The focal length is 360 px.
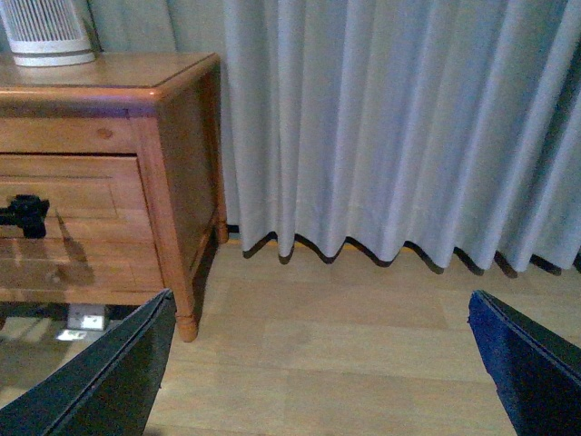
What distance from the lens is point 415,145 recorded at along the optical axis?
765 mm

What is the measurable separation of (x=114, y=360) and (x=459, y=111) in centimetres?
84.3

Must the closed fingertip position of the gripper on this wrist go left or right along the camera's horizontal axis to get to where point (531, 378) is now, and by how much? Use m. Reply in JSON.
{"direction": "right", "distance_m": 0.045}

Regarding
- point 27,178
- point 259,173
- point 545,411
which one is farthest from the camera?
point 259,173

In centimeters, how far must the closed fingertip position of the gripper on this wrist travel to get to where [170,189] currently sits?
48.1

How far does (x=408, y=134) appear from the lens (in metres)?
0.754

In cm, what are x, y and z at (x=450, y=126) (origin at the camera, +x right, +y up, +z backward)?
(35.2, 21.0, -79.0)

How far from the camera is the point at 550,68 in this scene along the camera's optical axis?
653mm

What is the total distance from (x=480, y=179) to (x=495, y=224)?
113mm

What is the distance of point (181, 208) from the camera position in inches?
23.59

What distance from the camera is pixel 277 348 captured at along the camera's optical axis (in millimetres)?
739

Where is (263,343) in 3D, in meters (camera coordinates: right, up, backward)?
(-0.056, -0.251, -0.747)

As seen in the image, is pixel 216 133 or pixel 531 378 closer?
pixel 531 378

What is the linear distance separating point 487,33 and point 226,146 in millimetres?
589

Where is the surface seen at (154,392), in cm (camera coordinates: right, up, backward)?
(-3.4, -4.3, -9.0)

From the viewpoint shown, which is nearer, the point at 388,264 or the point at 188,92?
the point at 188,92

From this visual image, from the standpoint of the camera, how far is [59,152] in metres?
0.508

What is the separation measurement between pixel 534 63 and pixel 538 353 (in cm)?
81.6

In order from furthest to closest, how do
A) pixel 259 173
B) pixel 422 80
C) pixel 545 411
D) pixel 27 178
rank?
pixel 259 173 > pixel 422 80 > pixel 27 178 > pixel 545 411

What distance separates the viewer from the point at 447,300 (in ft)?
2.838

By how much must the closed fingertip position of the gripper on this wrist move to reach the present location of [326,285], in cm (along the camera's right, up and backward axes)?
(8.1, -13.6, -80.5)

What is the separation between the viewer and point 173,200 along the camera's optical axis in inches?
22.00

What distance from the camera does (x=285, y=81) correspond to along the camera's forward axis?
2.421 ft

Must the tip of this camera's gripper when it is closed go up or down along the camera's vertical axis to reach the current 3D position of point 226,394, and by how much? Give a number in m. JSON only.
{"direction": "down", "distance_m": 0.289}

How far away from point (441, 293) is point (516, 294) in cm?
18.5

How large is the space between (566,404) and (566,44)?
78.4 centimetres
